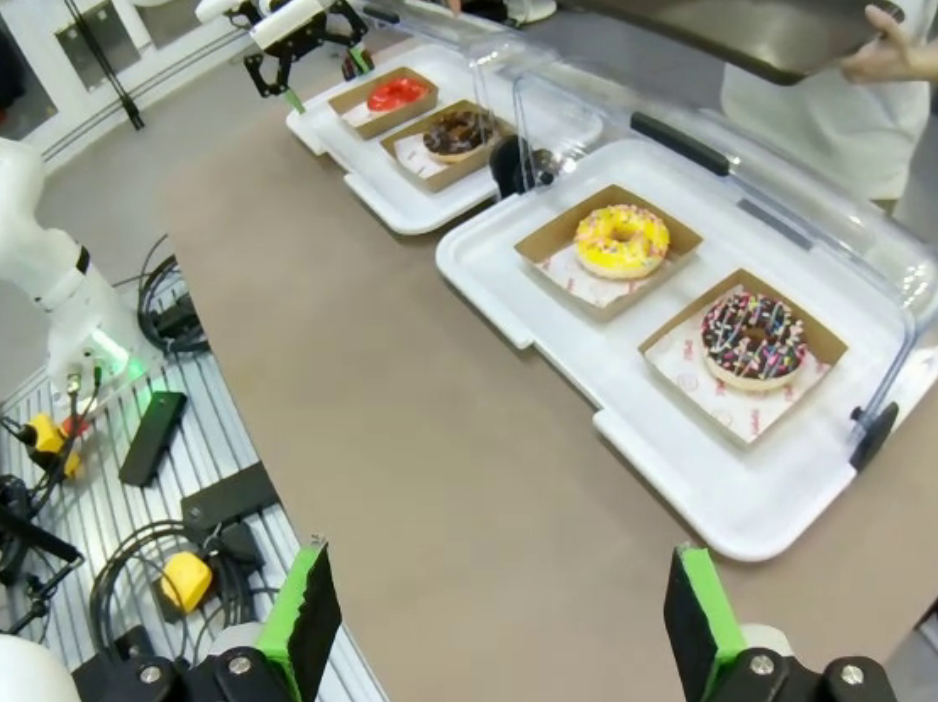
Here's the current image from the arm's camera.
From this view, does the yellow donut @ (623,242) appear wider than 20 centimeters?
Nope
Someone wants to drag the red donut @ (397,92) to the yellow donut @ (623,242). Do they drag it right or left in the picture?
right
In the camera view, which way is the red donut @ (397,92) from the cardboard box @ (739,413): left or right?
left
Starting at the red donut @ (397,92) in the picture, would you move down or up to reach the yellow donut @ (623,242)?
down
